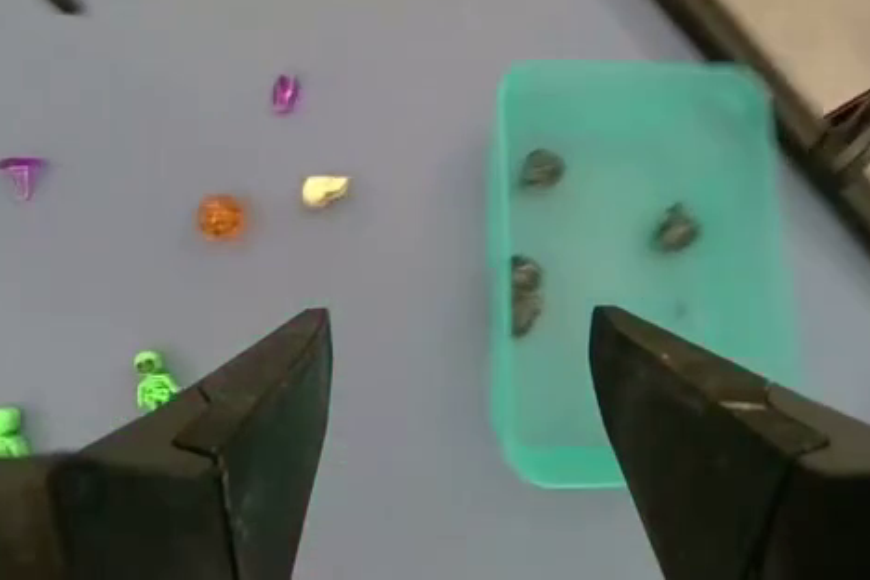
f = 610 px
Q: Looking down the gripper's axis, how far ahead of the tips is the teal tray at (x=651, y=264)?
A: About 0.20 m along the axis.
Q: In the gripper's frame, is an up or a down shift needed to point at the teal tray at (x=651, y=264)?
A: You'd move down.
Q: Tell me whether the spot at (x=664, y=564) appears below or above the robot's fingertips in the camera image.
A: In the camera image, the spot at (x=664, y=564) is below the robot's fingertips.
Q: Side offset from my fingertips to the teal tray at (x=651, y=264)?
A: It's 0.12 m to the right.
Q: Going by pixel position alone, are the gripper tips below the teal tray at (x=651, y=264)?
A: Yes.
